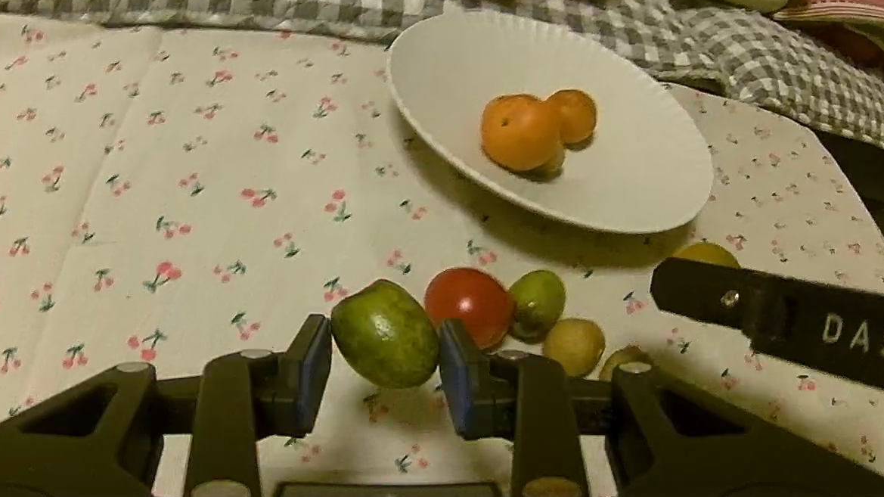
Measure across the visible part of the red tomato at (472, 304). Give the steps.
Physical size ≈ 3.8 cm
Edge pixels: (430, 281), (509, 325)
Size in the image = √((509 - 430)² + (325 - 281)²) = 90 px
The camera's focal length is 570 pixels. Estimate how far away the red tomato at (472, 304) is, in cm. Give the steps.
Depth = focal length × physical size / size in the image = 570 × 3.8 / 90 = 24.1 cm
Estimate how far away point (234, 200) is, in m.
0.275
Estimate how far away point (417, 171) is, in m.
0.310
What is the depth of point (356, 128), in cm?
32.3
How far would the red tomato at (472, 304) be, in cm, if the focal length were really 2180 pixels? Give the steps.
Depth = focal length × physical size / size in the image = 2180 × 3.8 / 90 = 92.0 cm
